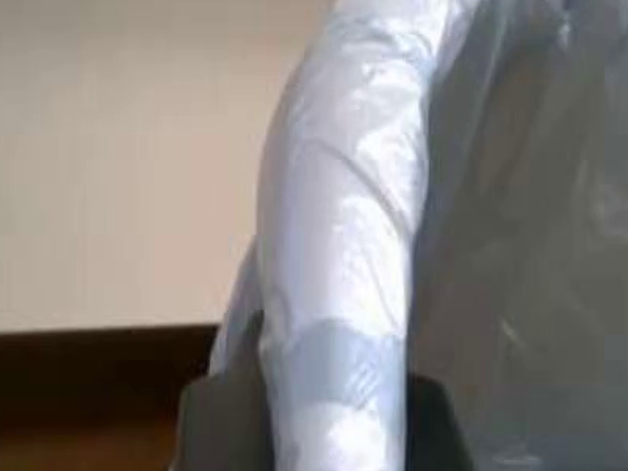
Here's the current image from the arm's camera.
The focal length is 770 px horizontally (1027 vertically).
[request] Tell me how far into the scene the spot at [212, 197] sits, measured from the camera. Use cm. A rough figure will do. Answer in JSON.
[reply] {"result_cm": 33}
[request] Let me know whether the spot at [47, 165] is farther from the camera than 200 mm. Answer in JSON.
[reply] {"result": true}
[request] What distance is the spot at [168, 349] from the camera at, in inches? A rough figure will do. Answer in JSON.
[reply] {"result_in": 27}
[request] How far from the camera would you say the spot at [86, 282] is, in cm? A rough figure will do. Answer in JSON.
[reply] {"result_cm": 32}
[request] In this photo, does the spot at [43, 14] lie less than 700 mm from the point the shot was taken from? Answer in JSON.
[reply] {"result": true}
